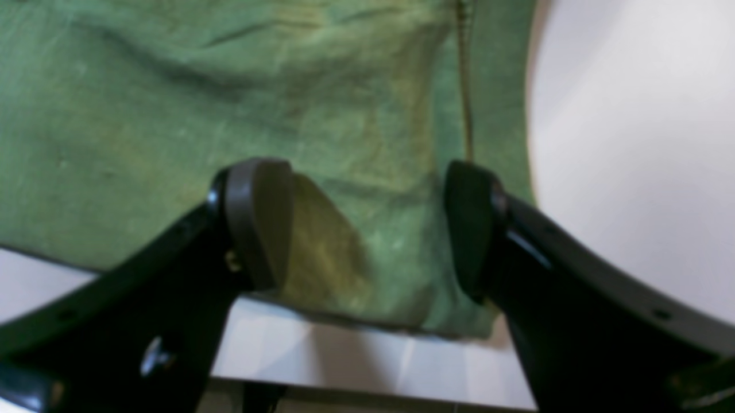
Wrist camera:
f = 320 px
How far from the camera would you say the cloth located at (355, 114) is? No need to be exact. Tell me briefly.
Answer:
It's about 105 millimetres away.
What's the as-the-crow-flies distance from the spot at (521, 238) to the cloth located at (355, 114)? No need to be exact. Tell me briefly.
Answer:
Roughly 64 millimetres.
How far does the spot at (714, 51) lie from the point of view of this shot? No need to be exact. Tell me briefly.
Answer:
Approximately 113 millimetres.
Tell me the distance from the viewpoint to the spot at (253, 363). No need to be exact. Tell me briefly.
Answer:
Approximately 116 millimetres.
